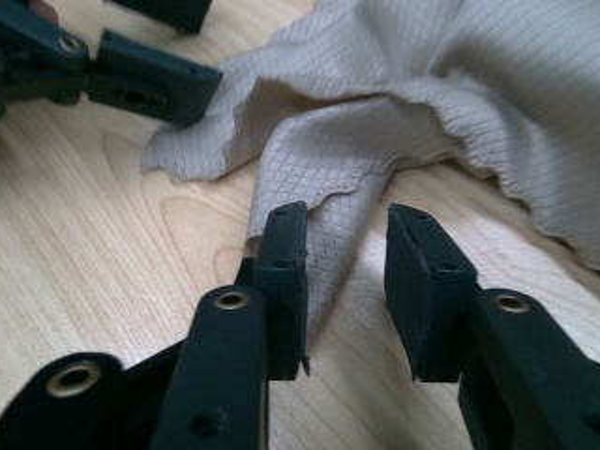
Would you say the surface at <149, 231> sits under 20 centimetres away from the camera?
Yes

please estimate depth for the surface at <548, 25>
The camera is 10.3 centimetres from the surface at <548, 25>.

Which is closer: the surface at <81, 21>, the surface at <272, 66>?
The surface at <272, 66>.

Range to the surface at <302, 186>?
11.1 centimetres.

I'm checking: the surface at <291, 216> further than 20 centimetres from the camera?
No

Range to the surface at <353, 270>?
Maybe 10.4 centimetres.

